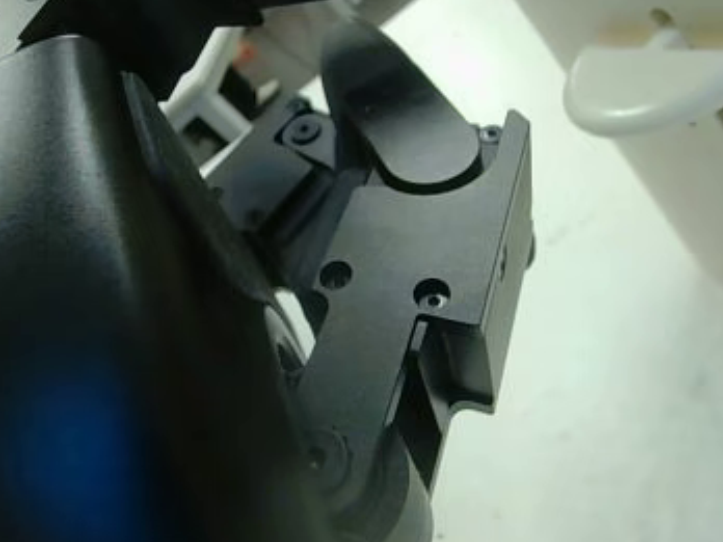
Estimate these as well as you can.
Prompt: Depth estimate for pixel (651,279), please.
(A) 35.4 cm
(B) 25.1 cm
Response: (B) 25.1 cm

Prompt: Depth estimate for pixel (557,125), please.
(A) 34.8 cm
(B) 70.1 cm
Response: (A) 34.8 cm

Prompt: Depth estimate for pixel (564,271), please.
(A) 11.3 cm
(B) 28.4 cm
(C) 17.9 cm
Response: (B) 28.4 cm

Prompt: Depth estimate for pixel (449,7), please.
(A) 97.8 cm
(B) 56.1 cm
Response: (B) 56.1 cm

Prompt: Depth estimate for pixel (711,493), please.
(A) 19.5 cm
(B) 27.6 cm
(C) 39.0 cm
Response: (A) 19.5 cm

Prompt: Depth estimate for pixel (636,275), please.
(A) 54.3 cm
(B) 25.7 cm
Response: (B) 25.7 cm

